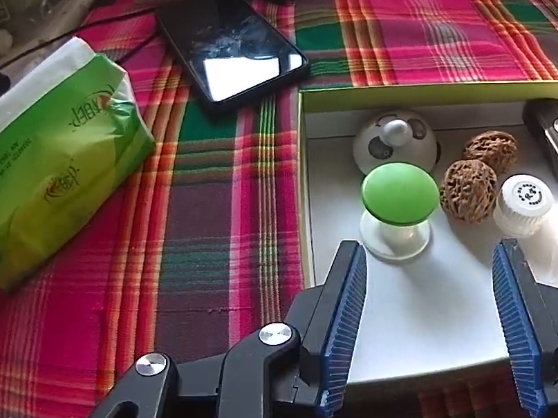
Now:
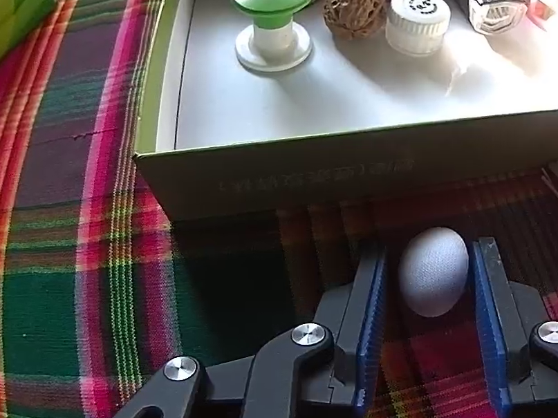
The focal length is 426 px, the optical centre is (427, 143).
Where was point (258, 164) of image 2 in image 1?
[419, 381]
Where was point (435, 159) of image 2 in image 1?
hidden
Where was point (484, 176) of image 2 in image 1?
out of view
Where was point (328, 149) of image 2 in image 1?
[475, 369]
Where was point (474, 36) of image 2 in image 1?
out of view
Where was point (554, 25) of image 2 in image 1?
out of view
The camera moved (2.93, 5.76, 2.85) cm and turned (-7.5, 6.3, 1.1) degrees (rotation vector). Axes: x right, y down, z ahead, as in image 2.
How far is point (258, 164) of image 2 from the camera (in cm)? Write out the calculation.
Match in image 1: (419, 381)
Lens distortion: too large to triangulate
Depth ≈ 10.8 cm
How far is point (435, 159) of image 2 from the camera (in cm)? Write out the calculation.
Match in image 1: hidden, so can't triangulate
Depth ≈ 13.1 cm
